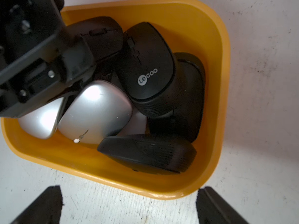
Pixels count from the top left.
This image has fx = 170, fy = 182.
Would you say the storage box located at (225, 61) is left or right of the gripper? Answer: For the storage box located at (225, 61), it's right.
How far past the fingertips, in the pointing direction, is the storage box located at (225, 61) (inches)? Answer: 2.7 inches or so.
